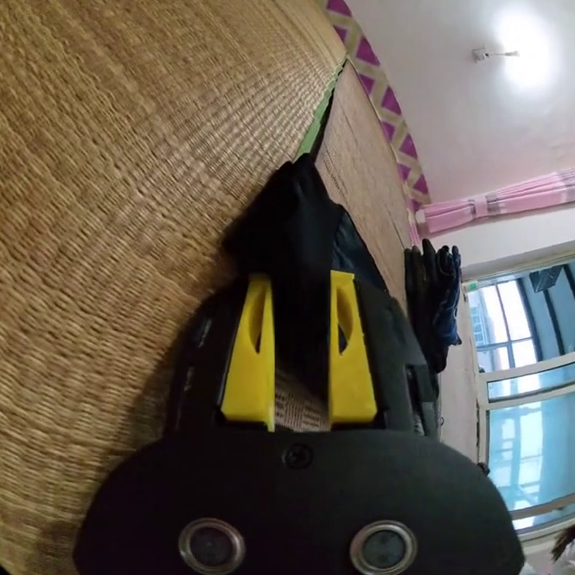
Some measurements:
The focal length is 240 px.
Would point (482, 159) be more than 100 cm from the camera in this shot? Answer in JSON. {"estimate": true}
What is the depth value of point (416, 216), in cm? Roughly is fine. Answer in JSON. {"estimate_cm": 215}
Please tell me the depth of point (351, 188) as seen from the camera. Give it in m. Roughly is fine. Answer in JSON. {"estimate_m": 0.46}
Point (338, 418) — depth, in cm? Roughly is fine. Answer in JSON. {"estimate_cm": 6}
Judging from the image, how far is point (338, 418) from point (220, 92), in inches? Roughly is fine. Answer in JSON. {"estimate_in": 10}
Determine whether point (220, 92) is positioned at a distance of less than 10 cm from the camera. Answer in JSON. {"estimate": false}
